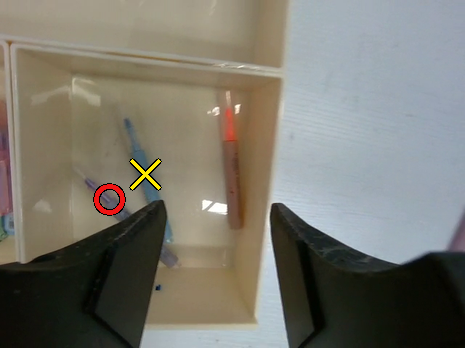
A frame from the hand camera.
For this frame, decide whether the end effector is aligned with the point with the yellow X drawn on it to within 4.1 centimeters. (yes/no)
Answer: no
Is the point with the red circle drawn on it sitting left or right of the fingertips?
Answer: left
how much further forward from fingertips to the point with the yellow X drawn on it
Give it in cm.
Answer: 6.4 centimeters
